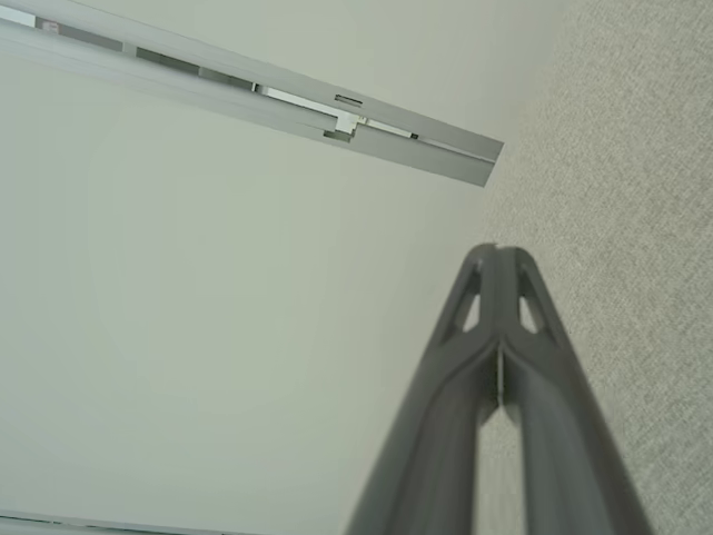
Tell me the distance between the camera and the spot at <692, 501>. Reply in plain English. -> Roughly 16.0 cm.
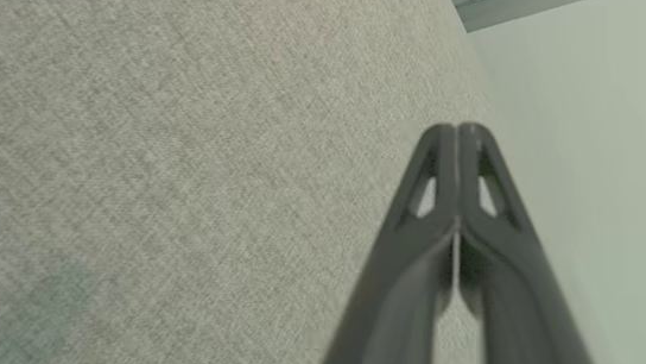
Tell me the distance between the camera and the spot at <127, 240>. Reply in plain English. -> Roughly 16.8 cm.
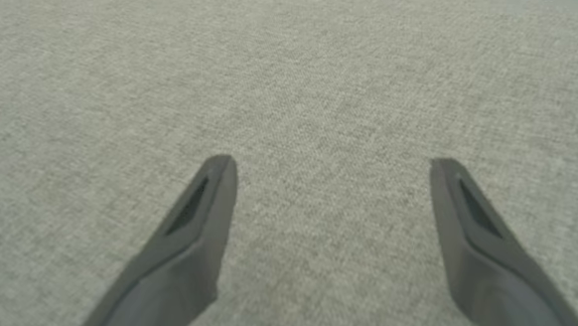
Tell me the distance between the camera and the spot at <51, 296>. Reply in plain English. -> Roughly 11.5 cm.
